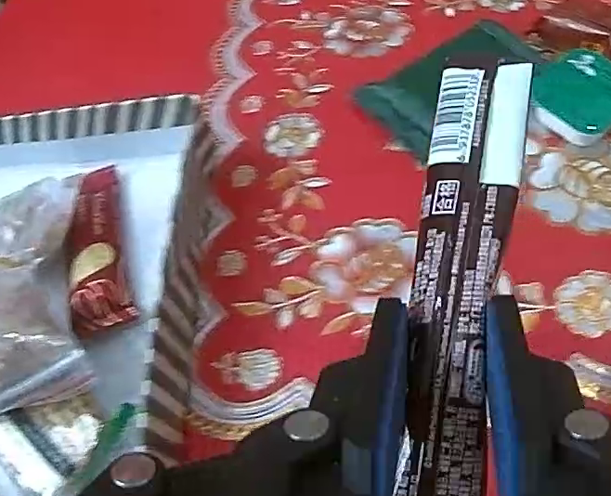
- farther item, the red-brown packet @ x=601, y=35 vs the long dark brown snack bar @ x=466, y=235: The red-brown packet.
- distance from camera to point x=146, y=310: 9 inches.
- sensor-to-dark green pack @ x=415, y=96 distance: 10 inches.
